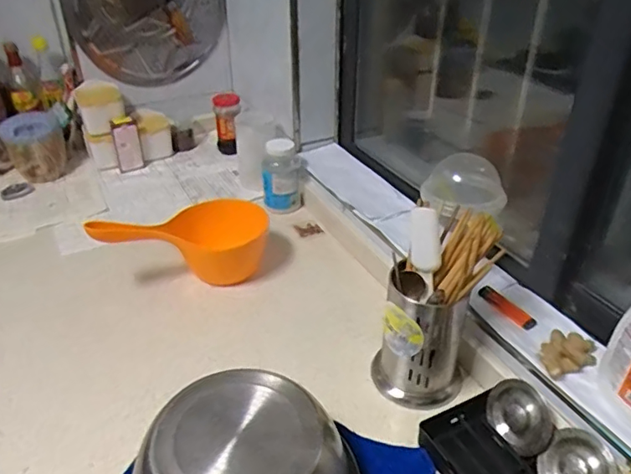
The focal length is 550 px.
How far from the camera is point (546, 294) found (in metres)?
0.754

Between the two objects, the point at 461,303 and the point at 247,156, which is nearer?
the point at 461,303

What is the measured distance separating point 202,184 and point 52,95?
543 millimetres

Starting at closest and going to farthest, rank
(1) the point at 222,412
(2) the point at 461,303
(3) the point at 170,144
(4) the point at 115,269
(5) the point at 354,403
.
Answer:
(1) the point at 222,412
(2) the point at 461,303
(5) the point at 354,403
(4) the point at 115,269
(3) the point at 170,144

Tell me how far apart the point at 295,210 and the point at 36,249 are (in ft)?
1.643

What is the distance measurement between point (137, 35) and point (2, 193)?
485 mm

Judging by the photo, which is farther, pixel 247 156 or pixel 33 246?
pixel 247 156

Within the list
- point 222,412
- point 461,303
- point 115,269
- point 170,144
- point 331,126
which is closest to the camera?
point 222,412

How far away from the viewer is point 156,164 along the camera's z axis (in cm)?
134.8

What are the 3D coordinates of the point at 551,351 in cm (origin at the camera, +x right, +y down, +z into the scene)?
(28.9, 14.0, 67.0)

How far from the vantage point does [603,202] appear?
2.252 feet

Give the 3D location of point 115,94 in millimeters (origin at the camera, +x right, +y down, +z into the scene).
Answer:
(-466, -331, 1273)

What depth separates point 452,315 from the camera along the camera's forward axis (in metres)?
0.655

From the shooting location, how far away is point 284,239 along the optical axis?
1051 millimetres

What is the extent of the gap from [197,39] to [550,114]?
85.9 centimetres

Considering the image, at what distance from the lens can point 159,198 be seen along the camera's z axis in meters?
1.166

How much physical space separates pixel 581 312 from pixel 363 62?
62.8 centimetres

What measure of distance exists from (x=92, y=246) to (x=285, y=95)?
0.499 m

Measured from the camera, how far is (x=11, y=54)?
148.6 cm

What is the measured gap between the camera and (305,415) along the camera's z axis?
556 millimetres

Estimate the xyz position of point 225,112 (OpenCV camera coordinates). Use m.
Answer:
(-0.220, -0.304, 1.342)

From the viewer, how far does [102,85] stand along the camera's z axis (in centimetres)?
125.3

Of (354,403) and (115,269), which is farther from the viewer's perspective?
(115,269)
